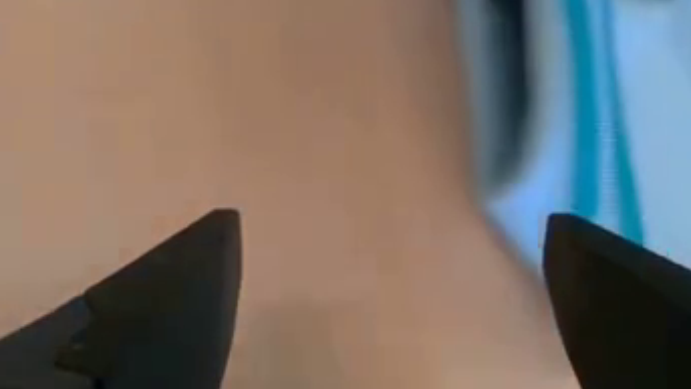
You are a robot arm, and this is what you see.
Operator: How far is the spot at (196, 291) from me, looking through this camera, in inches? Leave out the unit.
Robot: 3.2
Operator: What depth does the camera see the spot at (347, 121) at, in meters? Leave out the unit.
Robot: 0.169
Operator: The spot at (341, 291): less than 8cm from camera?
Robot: no
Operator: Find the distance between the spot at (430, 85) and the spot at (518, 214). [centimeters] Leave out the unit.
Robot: 4.6
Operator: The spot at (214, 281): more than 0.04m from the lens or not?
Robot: yes
